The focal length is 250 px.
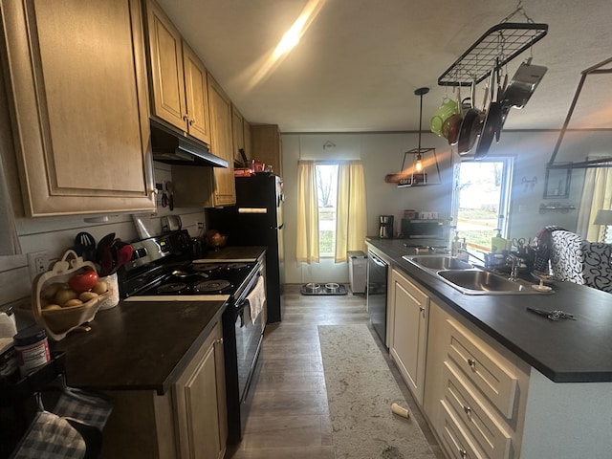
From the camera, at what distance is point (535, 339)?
2.97 feet

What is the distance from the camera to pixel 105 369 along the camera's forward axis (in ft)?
2.48

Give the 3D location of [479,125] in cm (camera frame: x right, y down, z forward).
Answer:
(107, -64, 156)

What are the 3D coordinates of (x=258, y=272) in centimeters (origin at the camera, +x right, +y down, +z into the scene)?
(-40, 36, 214)

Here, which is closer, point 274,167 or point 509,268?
point 509,268

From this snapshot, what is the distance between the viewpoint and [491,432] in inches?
39.4

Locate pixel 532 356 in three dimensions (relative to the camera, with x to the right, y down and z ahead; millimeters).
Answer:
(732, 410, 819)

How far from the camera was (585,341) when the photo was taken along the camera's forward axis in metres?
0.90

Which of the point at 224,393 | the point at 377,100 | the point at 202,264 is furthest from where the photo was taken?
the point at 377,100

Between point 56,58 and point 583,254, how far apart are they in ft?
12.7

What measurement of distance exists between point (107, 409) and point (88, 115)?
2.98 feet

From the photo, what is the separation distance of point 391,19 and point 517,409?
1.90 meters

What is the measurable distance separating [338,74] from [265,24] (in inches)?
30.3

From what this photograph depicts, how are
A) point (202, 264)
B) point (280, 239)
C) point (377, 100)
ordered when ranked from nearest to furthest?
point (202, 264)
point (377, 100)
point (280, 239)

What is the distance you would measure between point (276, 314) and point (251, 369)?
1041 millimetres

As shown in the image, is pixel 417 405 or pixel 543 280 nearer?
pixel 543 280

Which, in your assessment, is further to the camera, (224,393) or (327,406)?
(327,406)

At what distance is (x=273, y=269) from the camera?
9.20ft

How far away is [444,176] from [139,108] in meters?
4.13

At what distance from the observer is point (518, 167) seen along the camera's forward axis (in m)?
3.99

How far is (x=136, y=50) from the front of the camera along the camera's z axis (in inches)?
43.6

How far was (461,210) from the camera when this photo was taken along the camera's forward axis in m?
4.13

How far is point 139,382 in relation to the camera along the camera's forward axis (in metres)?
0.70
